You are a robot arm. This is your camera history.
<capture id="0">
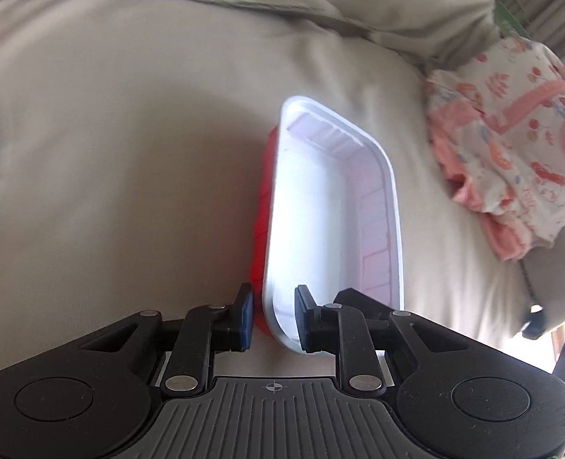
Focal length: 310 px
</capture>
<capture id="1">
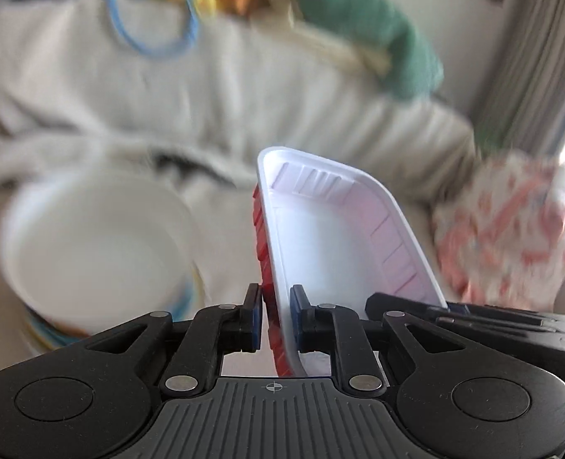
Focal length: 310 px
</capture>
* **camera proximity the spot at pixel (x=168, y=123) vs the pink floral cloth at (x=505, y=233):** spot at pixel (x=168, y=123)
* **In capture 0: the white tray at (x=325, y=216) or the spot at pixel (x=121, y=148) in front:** spot at pixel (x=121, y=148)
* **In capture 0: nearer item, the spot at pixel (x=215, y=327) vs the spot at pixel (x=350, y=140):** spot at pixel (x=215, y=327)
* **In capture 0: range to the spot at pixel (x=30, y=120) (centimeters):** 15.4
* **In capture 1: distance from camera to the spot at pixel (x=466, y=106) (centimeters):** 100.4
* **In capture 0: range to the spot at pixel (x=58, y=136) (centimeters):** 16.3
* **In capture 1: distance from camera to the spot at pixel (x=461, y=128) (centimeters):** 75.2
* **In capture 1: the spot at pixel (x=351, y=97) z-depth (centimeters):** 60.0
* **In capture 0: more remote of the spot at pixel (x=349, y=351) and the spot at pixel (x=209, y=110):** spot at pixel (x=209, y=110)
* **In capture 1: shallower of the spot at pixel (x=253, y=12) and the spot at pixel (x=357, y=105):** spot at pixel (x=253, y=12)
